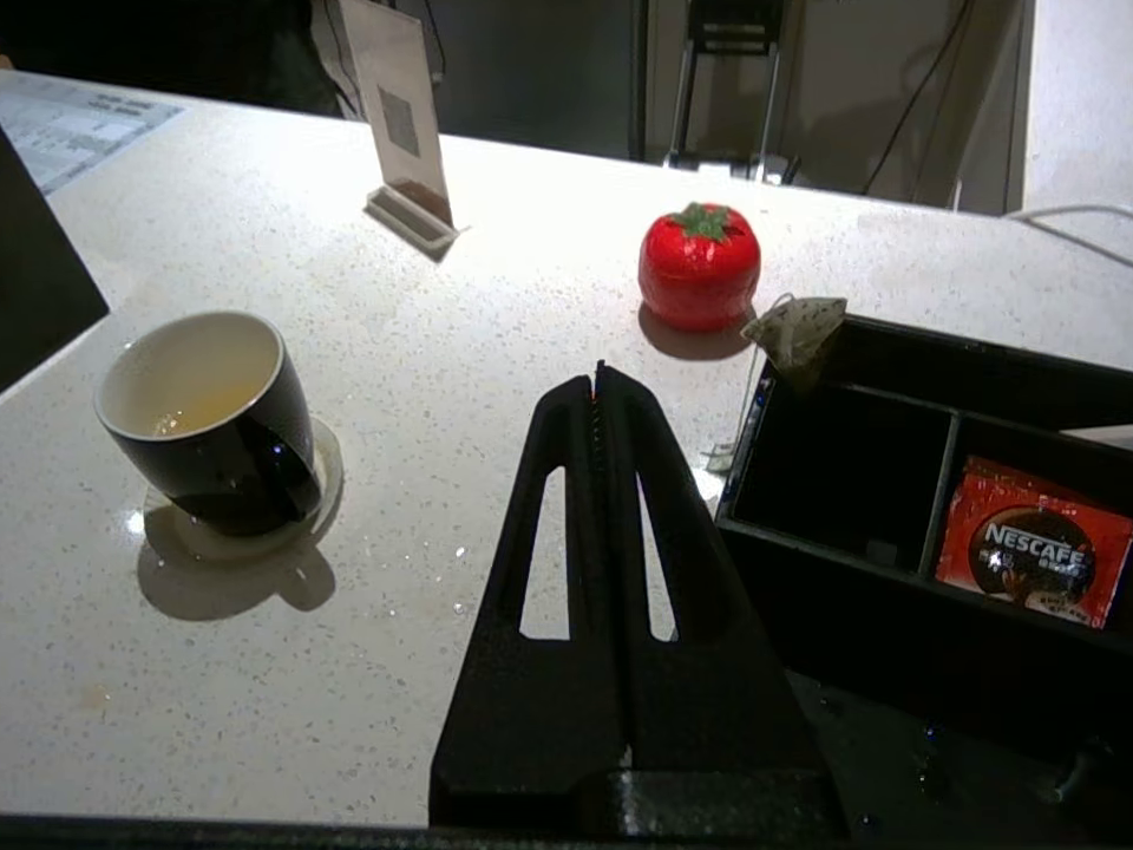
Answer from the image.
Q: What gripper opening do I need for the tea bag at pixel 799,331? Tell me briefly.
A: Maybe 39 mm.
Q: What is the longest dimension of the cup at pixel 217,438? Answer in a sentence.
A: It's 116 mm long.
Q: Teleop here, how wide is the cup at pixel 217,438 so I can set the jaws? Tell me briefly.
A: About 83 mm, judging by the image.
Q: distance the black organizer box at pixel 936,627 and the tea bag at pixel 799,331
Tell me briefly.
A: About 128 mm.
